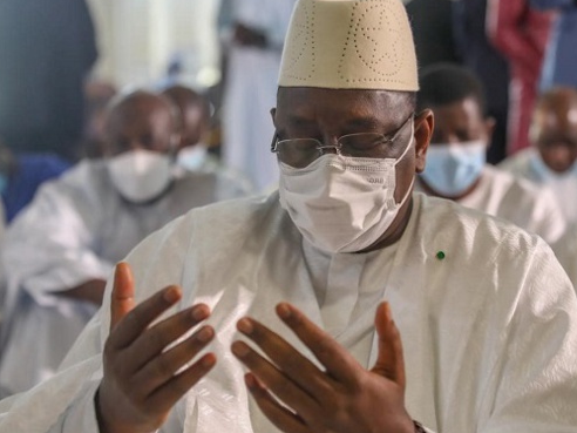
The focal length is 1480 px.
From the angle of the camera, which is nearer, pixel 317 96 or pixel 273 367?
pixel 273 367

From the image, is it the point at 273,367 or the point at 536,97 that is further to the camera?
the point at 536,97

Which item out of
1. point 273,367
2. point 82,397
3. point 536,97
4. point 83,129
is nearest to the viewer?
point 273,367

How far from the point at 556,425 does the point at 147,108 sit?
3887mm

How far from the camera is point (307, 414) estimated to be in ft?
7.98

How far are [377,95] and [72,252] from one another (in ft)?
10.6

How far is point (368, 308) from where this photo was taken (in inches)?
124

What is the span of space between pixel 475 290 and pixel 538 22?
5.44m

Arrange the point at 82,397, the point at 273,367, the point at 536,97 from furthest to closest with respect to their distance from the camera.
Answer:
the point at 536,97 → the point at 82,397 → the point at 273,367

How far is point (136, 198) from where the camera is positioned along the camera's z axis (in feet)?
20.7

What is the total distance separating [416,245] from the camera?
3194mm

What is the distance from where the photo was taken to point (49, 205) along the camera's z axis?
632cm

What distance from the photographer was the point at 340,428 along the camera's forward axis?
8.02 ft

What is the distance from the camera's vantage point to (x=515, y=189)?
5787 mm

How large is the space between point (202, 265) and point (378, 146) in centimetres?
46

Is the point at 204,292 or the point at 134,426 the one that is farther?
the point at 204,292

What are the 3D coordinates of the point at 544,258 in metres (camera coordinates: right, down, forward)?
(0.53, 0.09, 3.08)

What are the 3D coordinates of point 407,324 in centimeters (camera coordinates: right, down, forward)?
(25, 22, 307)

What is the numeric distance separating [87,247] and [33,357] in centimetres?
52

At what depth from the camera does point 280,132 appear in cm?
309

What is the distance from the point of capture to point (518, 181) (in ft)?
19.2

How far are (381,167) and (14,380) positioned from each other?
3446 mm

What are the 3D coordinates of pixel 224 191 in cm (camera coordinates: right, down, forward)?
(-27, -11, 636)
